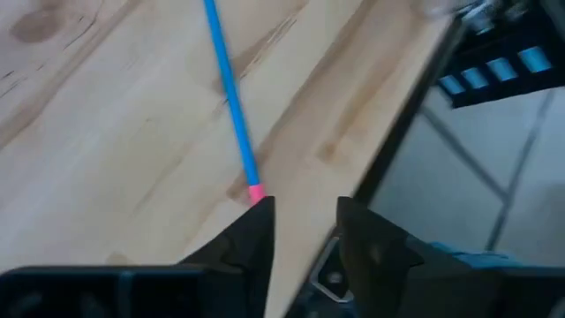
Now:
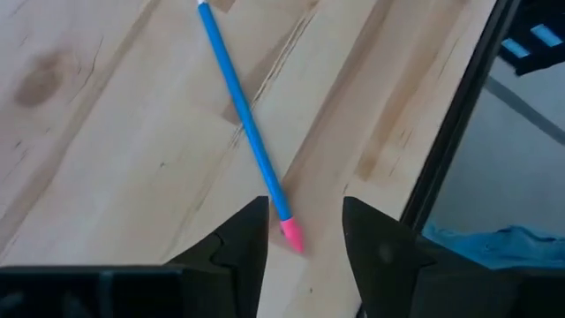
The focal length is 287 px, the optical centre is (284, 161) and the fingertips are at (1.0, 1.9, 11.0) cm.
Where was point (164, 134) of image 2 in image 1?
[154, 94]
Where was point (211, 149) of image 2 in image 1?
[196, 114]
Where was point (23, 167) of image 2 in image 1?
[11, 96]
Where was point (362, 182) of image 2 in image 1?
[322, 163]
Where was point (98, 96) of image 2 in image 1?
[96, 46]
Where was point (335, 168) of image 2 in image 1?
[300, 148]
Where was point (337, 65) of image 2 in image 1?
[311, 65]
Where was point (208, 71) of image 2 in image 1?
[203, 45]
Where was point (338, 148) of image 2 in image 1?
[305, 132]
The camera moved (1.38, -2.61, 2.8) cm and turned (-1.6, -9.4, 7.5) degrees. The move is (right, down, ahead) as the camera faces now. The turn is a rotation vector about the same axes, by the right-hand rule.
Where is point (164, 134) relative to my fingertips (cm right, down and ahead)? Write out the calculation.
Same point in image 1: (154, 94)
Lens distortion: small
With the camera's turn undone = (154, 94) rotated by (1.6, 9.4, -7.5) degrees = (199, 103)
Parallax in x = 199 - 164 = 35 px
Pixels from centre = 199 - 284 = -85 px
Depth = (focal length × move right - pixels from centre × move ahead) / parallax = (287 × 1.38 - (-85) × 2.8) / 35 = (396.06 - (-238)) / 35 = 634.06 / 35 = 18.1 cm
Right of the camera = (x - centre x) × depth / focal length = (164 - 284) × 18.1 / 287 = -7.6 cm
Down from the camera = (y - centre y) × depth / focal length = (134 - 161) × 18.1 / 287 = -1.7 cm
From the fingertips = (right, down, depth) - fingertips = (-7.6, -1.7, 18.1) - (1.0, 1.9, 11.0) = (-8.6, -3.6, 7.1) cm
Would closing now pinch that exact spot? no
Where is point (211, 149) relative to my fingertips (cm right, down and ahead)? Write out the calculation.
Same point in image 1: (196, 114)
Lens distortion: small
With the camera's turn undone = (196, 114) rotated by (1.6, 9.4, -7.5) degrees = (239, 116)
Parallax in y = 116 - 149 = -33 px
Pixels from centre = 116 - 161 = -45 px
Depth = (focal length × move down - pixels from centre × move ahead) / parallax = (287 × (-2.61) - (-45) × 2.8) / (-33) = (-749.07 - (-126)) / (-33) = -623.07 / (-33) = 18.9 cm
Right of the camera = (x - centre x) × depth / focal length = (211 - 284) × 18.9 / 287 = -4.8 cm
Down from the camera = (y - centre y) × depth / focal length = (149 - 161) × 18.9 / 287 = -0.8 cm
From the fingertips = (right, down, depth) - fingertips = (-4.8, -0.8, 18.9) - (1.0, 1.9, 11.0) = (-5.8, -2.7, 7.9) cm
Would closing now pinch that exact spot? no
